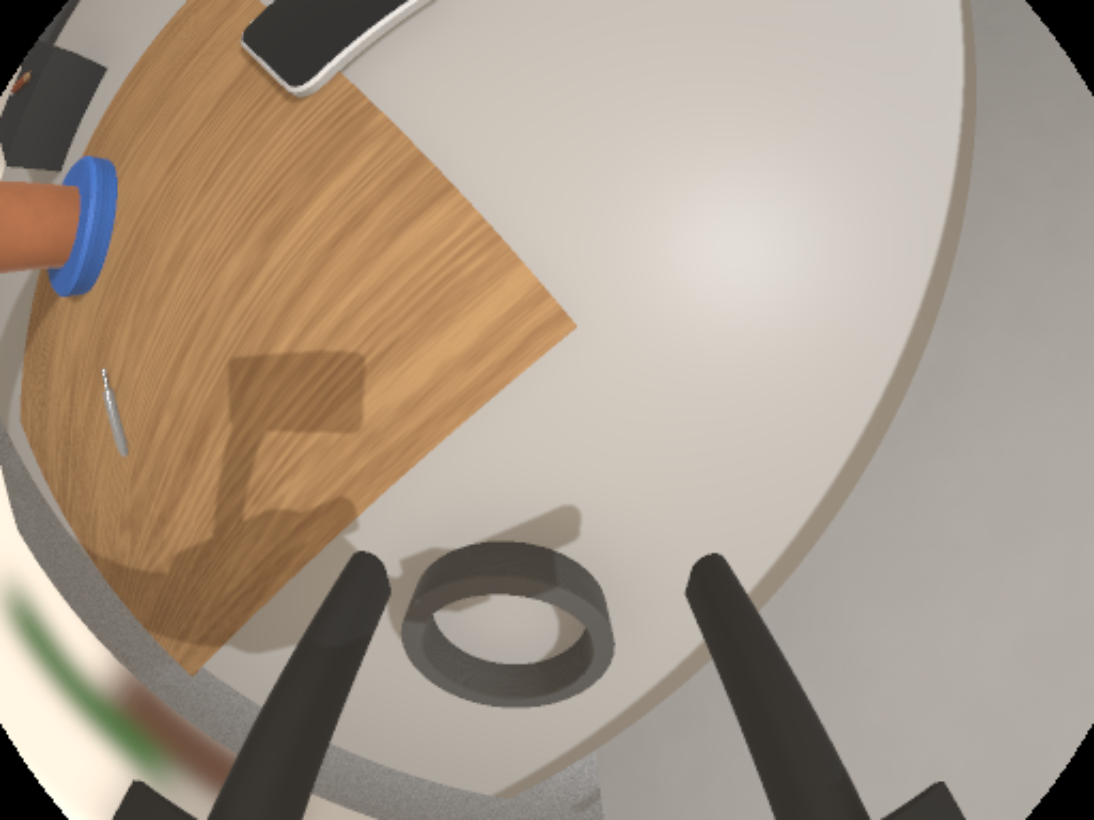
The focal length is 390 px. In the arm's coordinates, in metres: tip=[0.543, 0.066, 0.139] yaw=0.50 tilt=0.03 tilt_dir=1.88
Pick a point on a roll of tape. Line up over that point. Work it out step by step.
Roll of tape: at (509, 577)
Where the gripper would land: (537, 488)
Offset right in the picture ≈ -0.010 m
Offset up in the picture ≈ -0.025 m
Picture right, in the arm's axes = (cos(yaw), sin(yaw)) = (cos(0.50), sin(0.50)) = (0.878, 0.479)
Picture up, in the arm's axes = (-sin(yaw), cos(yaw)) = (-0.479, 0.878)
Move = offset right · picture right + offset up · picture up = -0.010 · (0.878, 0.479) + (-0.025) · (-0.479, 0.878) = (0.003, -0.027) m
Goal = tip + move = (0.543, 0.066) + (0.003, -0.027) = (0.546, 0.039) m
Distance to move = √(0.003² + (-0.027)²) = 0.027 m
Lined up already (within 0.02 m)? 0.027 ≥ 0.02, so no
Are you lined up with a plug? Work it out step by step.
Plug: at (114, 417)
Where the gripper would land: (537, 488)
Offset right in the picture ≈ -0.254 m
Offset up in the picture ≈ 0.027 m
Picture right, in the arm's axes = (cos(yaw), sin(yaw)) = (cos(0.50), sin(0.50)) = (0.878, 0.479)
Picture up, in the arm's axes = (-sin(yaw), cos(yaw)) = (-0.479, 0.878)
Move = offset right · picture right + offset up · picture up = -0.254 · (0.878, 0.479) + 0.027 · (-0.479, 0.878) = (-0.236, -0.098) m
Goal = tip + move = (0.543, 0.066) + (-0.236, -0.098) = (0.307, -0.032) m
Distance to move = √((-0.236)² + (-0.098)²) = 0.256 m
Lined up (within 0.02 m)? 0.256 ≥ 0.02, so no
